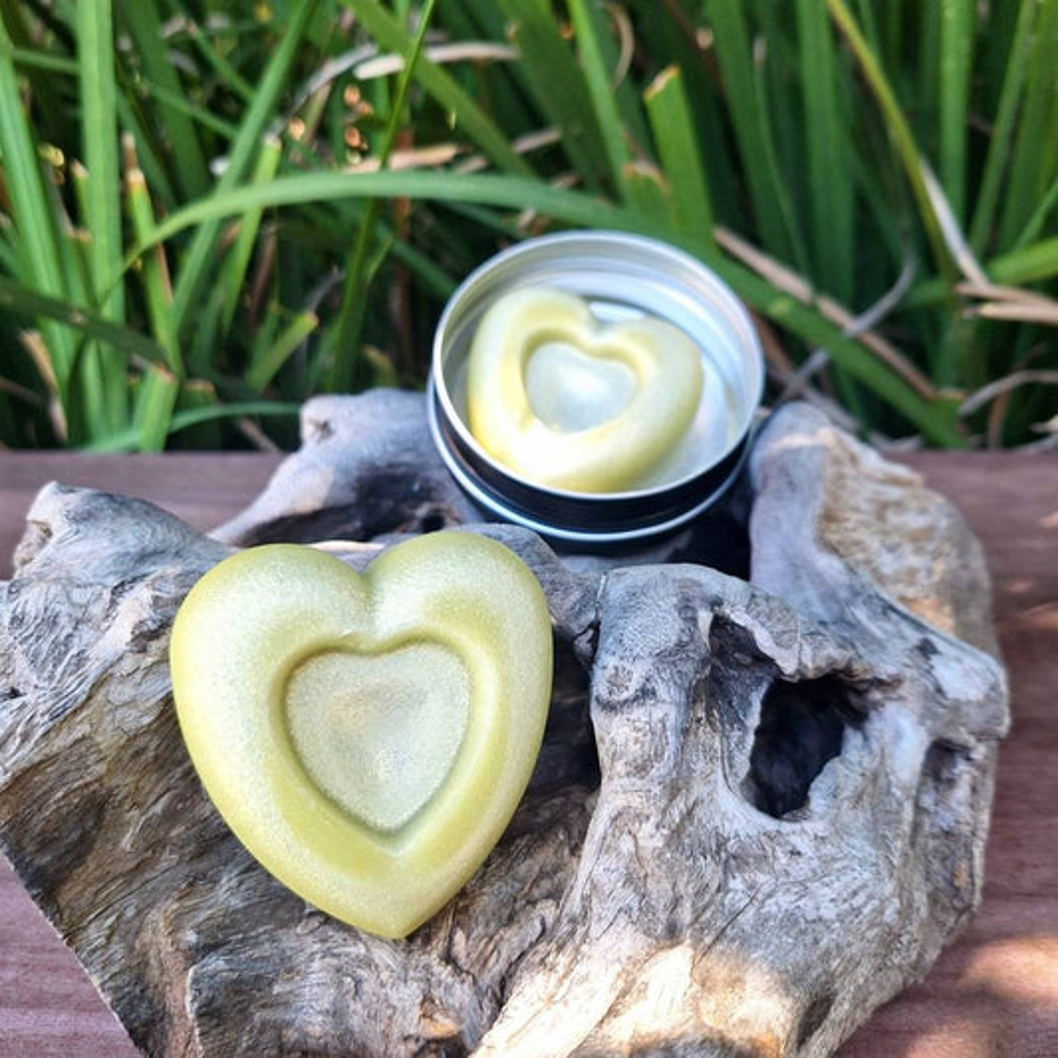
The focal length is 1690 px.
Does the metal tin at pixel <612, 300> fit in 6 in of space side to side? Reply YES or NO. YES
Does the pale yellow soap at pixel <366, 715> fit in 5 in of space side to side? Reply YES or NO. YES
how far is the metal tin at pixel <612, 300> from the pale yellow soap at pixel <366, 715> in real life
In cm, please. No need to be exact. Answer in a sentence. distance from the pale yellow soap at pixel <366, 715> to the metal tin at pixel <612, 300> is roughly 11 cm
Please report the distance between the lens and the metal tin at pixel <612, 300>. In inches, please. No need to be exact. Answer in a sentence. In camera coordinates, the metal tin at pixel <612, 300> has a depth of 13 in.
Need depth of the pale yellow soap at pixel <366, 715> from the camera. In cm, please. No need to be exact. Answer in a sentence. The pale yellow soap at pixel <366, 715> is at a depth of 26 cm.
